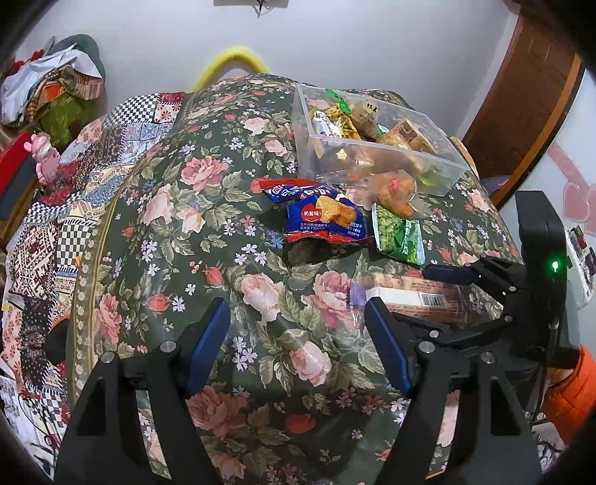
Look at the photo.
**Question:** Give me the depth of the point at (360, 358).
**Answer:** 16.3 centimeters

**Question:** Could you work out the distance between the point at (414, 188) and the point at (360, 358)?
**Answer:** 19.1 centimeters

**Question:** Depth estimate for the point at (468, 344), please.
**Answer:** 10.9 centimeters

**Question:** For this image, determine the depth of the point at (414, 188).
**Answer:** 23.5 centimeters

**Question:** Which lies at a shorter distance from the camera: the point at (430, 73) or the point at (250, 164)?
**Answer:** The point at (250, 164)

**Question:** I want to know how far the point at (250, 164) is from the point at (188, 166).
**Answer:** 8.4 centimeters

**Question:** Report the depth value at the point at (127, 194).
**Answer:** 26.1 centimeters

